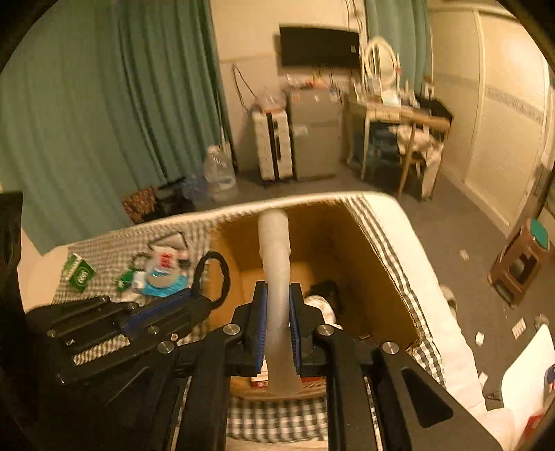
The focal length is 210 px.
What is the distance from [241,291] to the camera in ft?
1.289

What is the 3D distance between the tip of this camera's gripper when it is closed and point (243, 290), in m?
0.294

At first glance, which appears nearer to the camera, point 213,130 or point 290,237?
point 290,237

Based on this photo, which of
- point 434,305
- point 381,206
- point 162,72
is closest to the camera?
point 434,305

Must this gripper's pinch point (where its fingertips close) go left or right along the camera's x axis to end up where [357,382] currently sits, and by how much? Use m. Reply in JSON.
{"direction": "right", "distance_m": 0.024}

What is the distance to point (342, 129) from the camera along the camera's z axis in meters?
1.760

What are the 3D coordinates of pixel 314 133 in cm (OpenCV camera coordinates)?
(29.3, -77.7, 153.4)

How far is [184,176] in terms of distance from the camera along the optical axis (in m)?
2.091

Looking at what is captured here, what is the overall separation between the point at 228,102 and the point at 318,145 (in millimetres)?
903

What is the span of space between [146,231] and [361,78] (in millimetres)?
1995

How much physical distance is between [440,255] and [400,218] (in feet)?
2.935

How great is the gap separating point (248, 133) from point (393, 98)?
4.504 feet

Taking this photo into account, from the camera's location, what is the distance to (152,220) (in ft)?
4.969

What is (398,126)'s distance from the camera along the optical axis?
4.244 feet

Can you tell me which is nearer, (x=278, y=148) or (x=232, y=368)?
(x=232, y=368)

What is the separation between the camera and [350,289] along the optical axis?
0.362 meters

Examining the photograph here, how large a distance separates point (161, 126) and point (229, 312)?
2.111m

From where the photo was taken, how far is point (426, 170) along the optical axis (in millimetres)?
1251

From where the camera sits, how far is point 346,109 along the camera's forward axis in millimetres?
1661

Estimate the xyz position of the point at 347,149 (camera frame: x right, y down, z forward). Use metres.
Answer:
(0.688, -0.819, 1.915)

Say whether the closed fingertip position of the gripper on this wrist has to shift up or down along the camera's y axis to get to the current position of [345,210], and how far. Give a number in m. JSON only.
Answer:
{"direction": "up", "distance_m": 0.074}

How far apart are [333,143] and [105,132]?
1.876 meters

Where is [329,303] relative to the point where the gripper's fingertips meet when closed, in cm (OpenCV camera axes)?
(8.4, 7.9, 20.0)

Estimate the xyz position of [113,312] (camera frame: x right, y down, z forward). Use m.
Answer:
(-0.110, 0.054, 0.106)

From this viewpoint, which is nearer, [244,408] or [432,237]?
[244,408]

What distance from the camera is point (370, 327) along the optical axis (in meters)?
0.295

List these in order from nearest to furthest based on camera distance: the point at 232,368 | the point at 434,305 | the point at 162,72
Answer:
the point at 232,368
the point at 434,305
the point at 162,72
